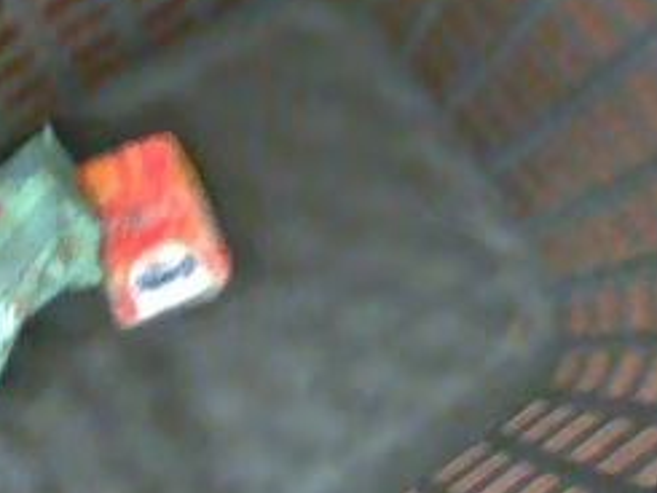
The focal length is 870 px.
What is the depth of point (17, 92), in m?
0.370
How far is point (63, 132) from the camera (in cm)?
41.1
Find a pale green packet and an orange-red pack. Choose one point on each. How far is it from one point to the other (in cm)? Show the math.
Pale green packet: at (4, 253), depth: about 37.3 cm
Orange-red pack: at (164, 253), depth: about 38.2 cm
Offset in the image plane: about 6.8 cm
Depth offset = 38.2 - 37.3 = 0.9 cm
Straight-line distance = sqrt(offset in the image plane^2 + depth offset^2) = sqrt(6.8^2 + 0.9^2) = 6.9 cm
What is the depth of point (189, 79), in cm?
42.2
